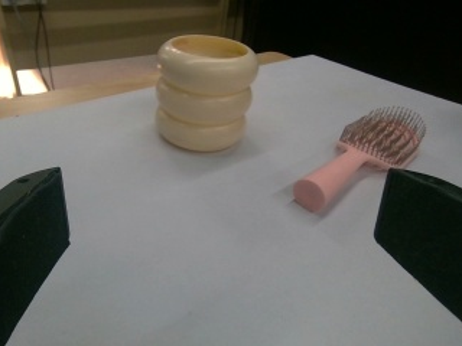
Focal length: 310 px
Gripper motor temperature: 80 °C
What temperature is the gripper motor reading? 80 °C
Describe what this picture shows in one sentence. A cream-coloured ringed cup-like container and a pink hairbrush are on a white tabletop, with two dark gripper fingers at the edges of the view.
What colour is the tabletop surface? White
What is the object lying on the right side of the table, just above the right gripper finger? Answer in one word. Hairbrush
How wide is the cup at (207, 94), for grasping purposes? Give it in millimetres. 96 millimeters
